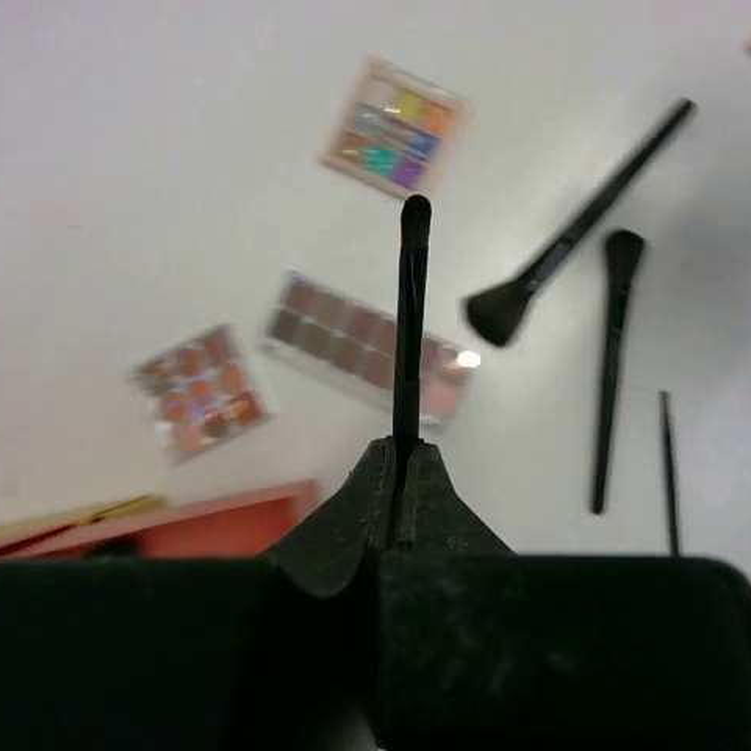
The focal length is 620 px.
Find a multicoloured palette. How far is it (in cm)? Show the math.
Pixel: (393, 136)
Edges: (371, 183), (420, 80)
Apparent size = √((420 − 371)² + (183 − 80)²) = 114 px
Physical size ≈ 7.1 cm
Distance from the camera = focal length × physical size / apparent size = 620 × 7.1 / 114 = 38.6 cm
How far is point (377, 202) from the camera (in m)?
0.383
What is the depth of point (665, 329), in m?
0.376
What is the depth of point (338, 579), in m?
0.068
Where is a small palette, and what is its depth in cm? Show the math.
Pixel: (202, 399)
Edges: (151, 418), (244, 372)
Apparent size = √((244 − 151)² + (418 − 372)²) = 104 px
Physical size ≈ 6.6 cm
Distance from the camera = focal length × physical size / apparent size = 620 × 6.6 / 104 = 39.3 cm
